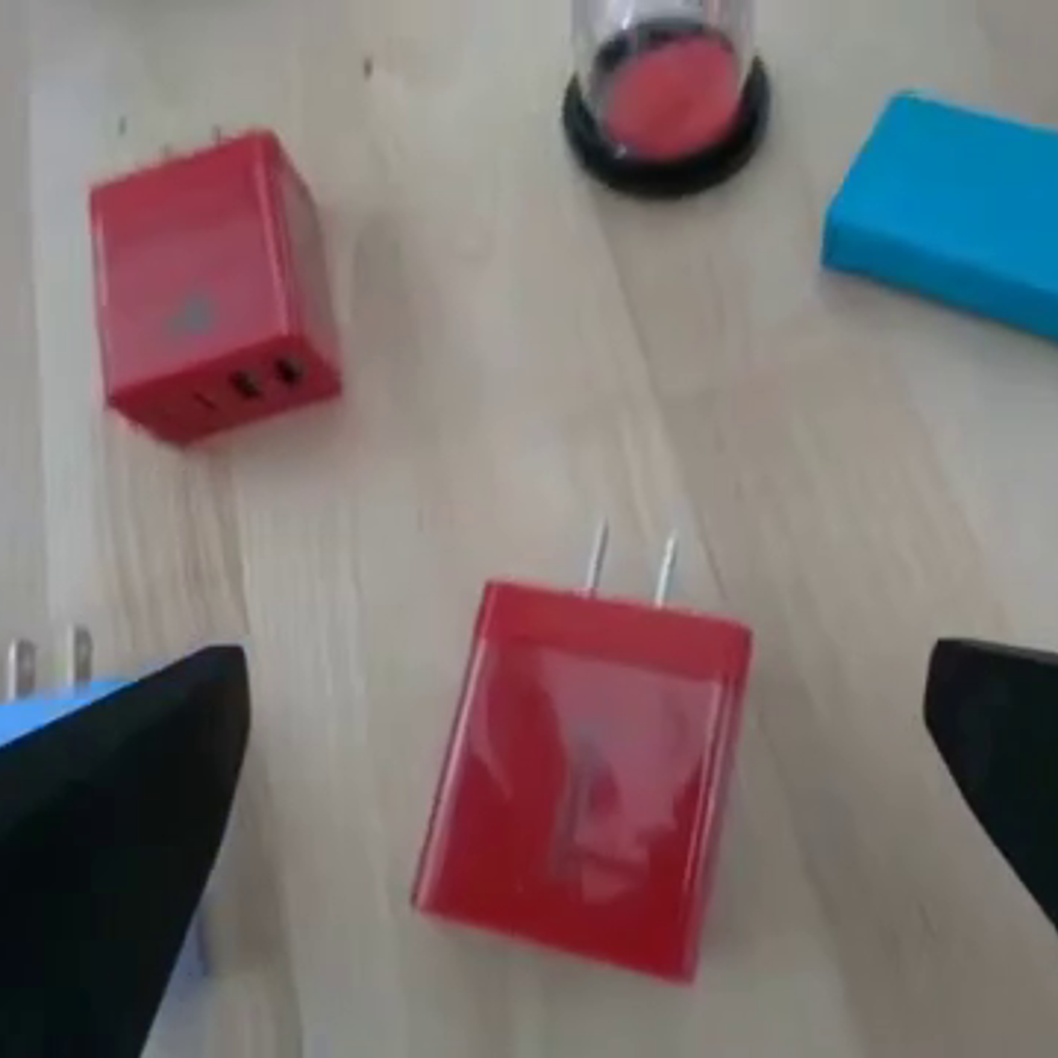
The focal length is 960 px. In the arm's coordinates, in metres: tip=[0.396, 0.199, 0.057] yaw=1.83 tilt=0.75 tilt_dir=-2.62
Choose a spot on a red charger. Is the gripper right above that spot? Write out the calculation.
Red charger: pixel (568, 847)
Going straight down, the gripper lands at: (646, 741)
Error right in the image ≈ -0.012 m
Error up in the image ≈ -0.015 m
Image right, in the arm's axes = (cos(yaw), sin(yaw)) = (cos(1.83), sin(1.83)) = (-0.256, 0.967)
Image up, in the arm's axes = (-sin(yaw), cos(yaw)) = (-0.967, -0.256)
Move = error right * image right + error up * image up = -0.012 * (-0.256, 0.967) + (-0.015) * (-0.967, -0.256) = (0.018, -0.008) m
New position = tip + move = (0.396, 0.199) + (0.018, -0.008) = (0.414, 0.191) m
Distance to move = sqrt(0.018^2 + (-0.008)^2) = 0.01970 m
Lined up (within 0.02 m)? 0.01970 < 0.02, so yes
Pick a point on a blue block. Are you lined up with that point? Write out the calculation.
Blue block: pixel (1033, 224)
Going straight down, the gripper lands at: (646, 741)
Error right in the image ≈ 0.076 m
Error up in the image ≈ 0.094 m
Image right, in the arm's axes = (cos(yaw), sin(yaw)) = (cos(1.83), sin(1.83)) = (-0.256, 0.967)
Image up, in the arm's axes = (-sin(yaw), cos(yaw)) = (-0.967, -0.256)
Move = error right * image right + error up * image up = 0.076 * (-0.256, 0.967) + 0.094 * (-0.967, -0.256) = (-0.110, 0.049) m
New position = tip + move = (0.396, 0.199) + (-0.110, 0.049) = (0.286, 0.248) m
Distance to move = sqrt((-0.110)^2 + 0.049^2) = 0.120 m
Lined up (within 0.02 m)? 0.120 >= 0.02, so no
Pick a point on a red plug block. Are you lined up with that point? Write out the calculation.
Red plug block: pixel (204, 221)
Going straight down, the gripper lands at: (646, 741)
Error right in the image ≈ -0.088 m
Error up in the image ≈ 0.111 m
Image right, in the arm's axes = (cos(yaw), sin(yaw)) = (cos(1.83), sin(1.83)) = (-0.256, 0.967)
Image up, in the arm's axes = (-sin(yaw), cos(yaw)) = (-0.967, -0.256)
Move = error right * image right + error up * image up = -0.088 * (-0.256, 0.967) + 0.111 * (-0.967, -0.256) = (-0.085, -0.114) m
New position = tip + move = (0.396, 0.199) + (-0.085, -0.114) = (0.311, 0.085) m
Distance to move = sqrt((-0.085)^2 + (-0.114)^2) = 0.142 m
Lined up (within 0.02 m)? 0.142 >= 0.02, so no
